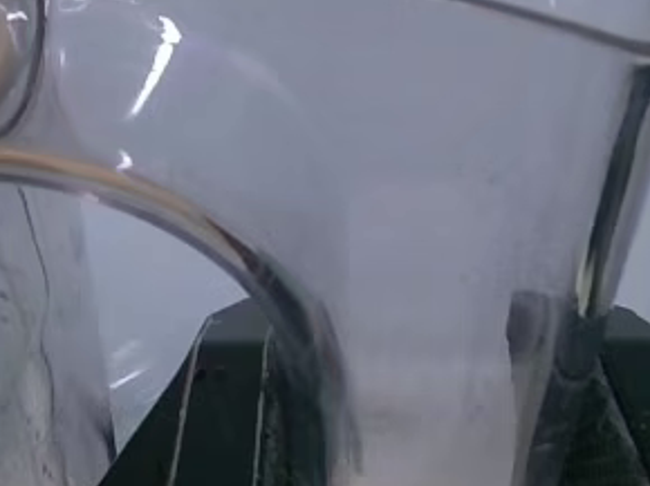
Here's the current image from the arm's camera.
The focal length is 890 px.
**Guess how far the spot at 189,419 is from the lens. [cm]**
Approximately 7.2 centimeters.

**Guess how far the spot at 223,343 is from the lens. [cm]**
Approximately 7.3 centimeters.

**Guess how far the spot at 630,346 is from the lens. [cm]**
Approximately 8.2 centimeters.

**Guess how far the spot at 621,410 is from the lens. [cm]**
Approximately 7.2 centimeters.

